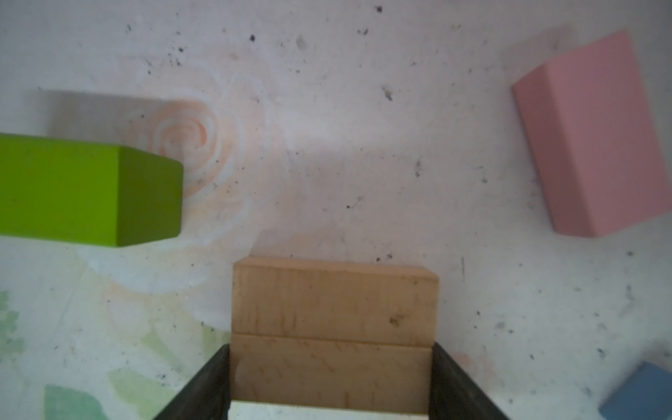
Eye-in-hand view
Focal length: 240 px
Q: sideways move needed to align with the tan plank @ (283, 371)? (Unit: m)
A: left: 0.015 metres
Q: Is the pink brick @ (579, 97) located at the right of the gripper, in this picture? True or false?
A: true
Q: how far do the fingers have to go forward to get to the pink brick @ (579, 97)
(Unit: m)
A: approximately 0.026 metres
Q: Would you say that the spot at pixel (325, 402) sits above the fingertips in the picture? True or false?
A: false
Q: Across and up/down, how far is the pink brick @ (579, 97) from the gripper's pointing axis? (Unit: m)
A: right: 0.086 metres and up: 0.087 metres
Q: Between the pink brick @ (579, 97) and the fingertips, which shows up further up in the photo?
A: the pink brick @ (579, 97)
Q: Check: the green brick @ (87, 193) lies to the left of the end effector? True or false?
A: true
